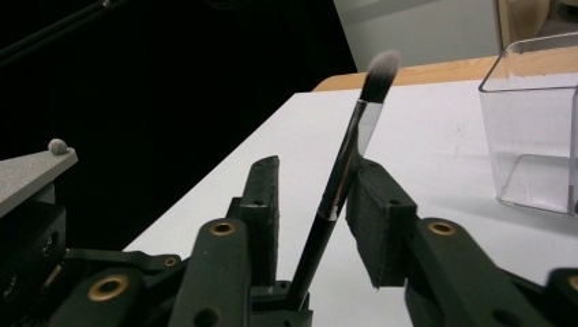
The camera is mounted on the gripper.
1. How far is it from the slim makeup brush at (340, 184) over to point (550, 158)? [meters] Round it.
About 0.17 m.
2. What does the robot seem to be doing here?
Picking up or moving a brush
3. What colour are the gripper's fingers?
The gripper's fingers are black.
4. Give the range difference of point (550, 26) relative to point (447, 151). [meters] Round it.
About 1.11 m.
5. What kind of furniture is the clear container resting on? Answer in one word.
Table
6. Please tell me whether the slim makeup brush at (340, 184) or point (550, 158) is farther from the camera.
Point (550, 158).
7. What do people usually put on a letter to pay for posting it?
A postage stamp
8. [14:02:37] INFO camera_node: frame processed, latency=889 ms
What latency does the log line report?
889 ms
9. is the camera less than 0.04 m away from point (33, 237)
Write 1 for yes and 0 for no.
0
